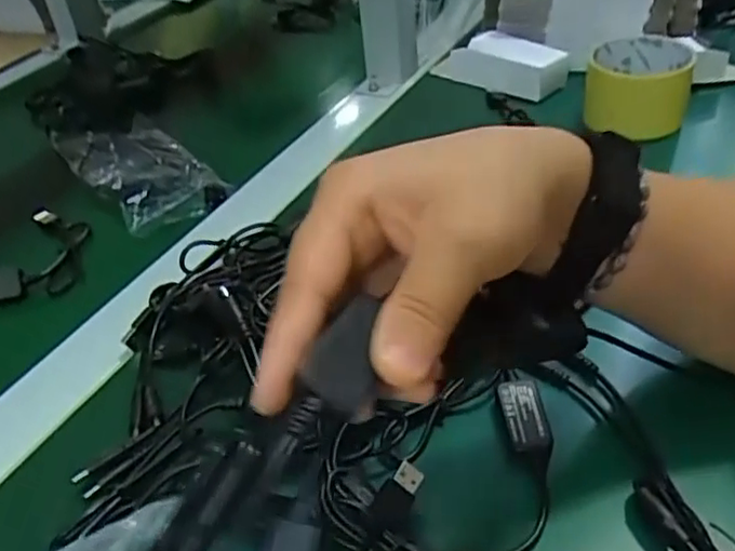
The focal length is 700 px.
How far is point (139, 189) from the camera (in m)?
0.614
